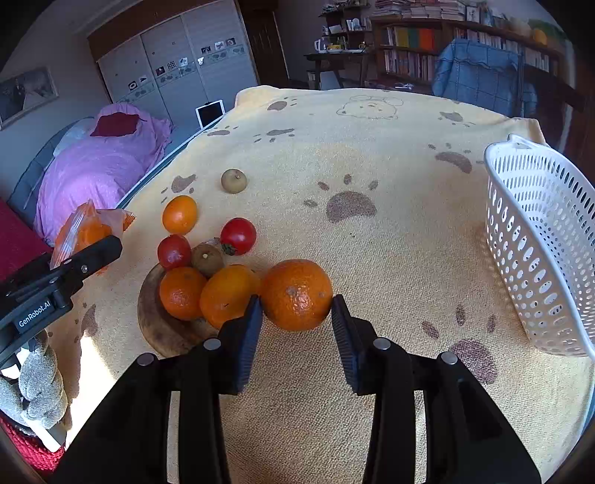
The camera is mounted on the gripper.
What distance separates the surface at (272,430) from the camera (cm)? 10 centimetres
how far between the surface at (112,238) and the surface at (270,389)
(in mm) 148 millimetres
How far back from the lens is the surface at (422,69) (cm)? 112 centimetres
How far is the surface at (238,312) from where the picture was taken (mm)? 123 millimetres
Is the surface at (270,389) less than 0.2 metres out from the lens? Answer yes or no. yes
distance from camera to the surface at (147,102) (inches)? 99 inches
